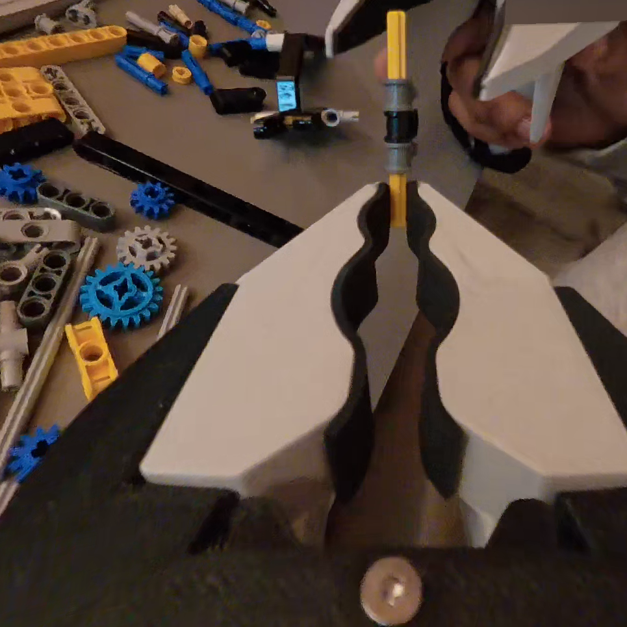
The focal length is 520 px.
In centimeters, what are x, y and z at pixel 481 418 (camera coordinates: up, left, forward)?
(-1.4, -2.3, 7.1)

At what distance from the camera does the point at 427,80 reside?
278 millimetres

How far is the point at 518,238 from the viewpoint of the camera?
0.25 meters

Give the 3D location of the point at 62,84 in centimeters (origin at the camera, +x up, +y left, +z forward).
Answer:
(8.8, 9.2, 20.4)

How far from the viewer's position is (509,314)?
85 mm

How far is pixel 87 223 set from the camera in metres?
0.18

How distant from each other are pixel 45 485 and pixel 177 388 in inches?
0.71

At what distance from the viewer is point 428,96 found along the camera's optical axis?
0.27m

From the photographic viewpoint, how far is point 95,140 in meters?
0.19

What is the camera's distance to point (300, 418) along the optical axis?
0.07 metres

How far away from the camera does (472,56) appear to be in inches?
7.91

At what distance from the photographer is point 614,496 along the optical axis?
0.201 ft

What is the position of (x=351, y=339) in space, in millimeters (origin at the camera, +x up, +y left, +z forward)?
(-3, -7, 86)
